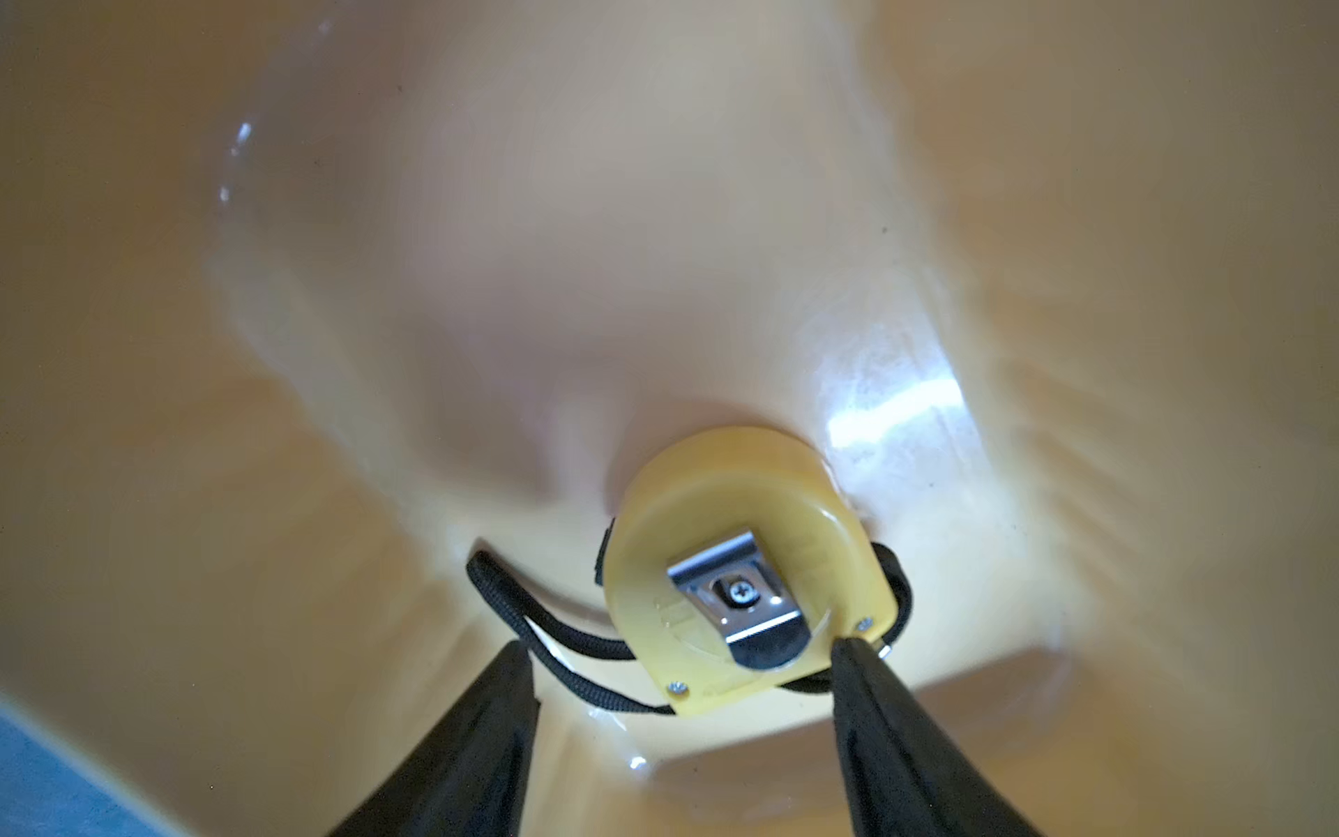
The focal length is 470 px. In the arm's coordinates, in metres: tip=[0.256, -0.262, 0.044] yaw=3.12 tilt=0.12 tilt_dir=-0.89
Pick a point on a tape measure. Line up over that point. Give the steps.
Tape measure: pixel (740, 566)
Going straight down, the gripper lands at: (678, 637)
Gap right in the picture ≈ 0.013 m
Gap up in the picture ≈ 0.020 m
Picture right, in the arm's axes = (cos(yaw), sin(yaw)) = (cos(3.12), sin(3.12)) = (-1.000, 0.022)
Picture up, in the arm's axes = (-sin(yaw), cos(yaw)) = (-0.022, -1.000)
Move = gap right · picture right + gap up · picture up = 0.013 · (-1.000, 0.022) + 0.020 · (-0.022, -1.000) = (-0.013, -0.020) m
Goal = tip + move = (0.256, -0.262) + (-0.013, -0.020) = (0.243, -0.282) m
Distance to move = √((-0.013)² + (-0.020)²) = 0.024 m
Lined up already (within 0.02 m)? 0.024 ≥ 0.02, so no
